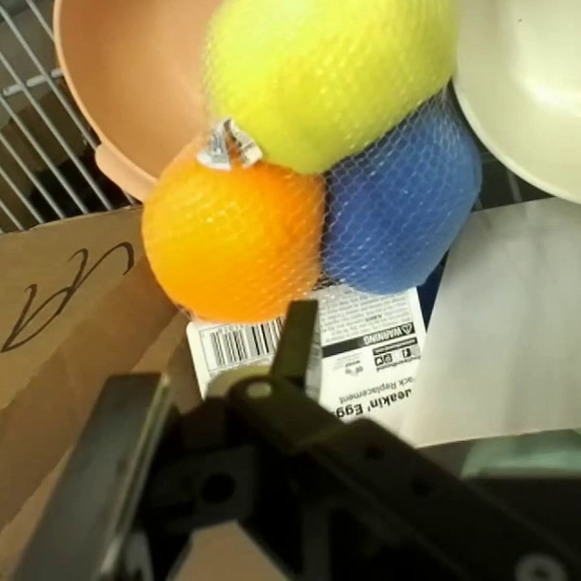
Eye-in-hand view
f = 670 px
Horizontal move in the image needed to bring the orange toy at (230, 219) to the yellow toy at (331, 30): right.
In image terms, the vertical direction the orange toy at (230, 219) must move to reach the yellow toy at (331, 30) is up.
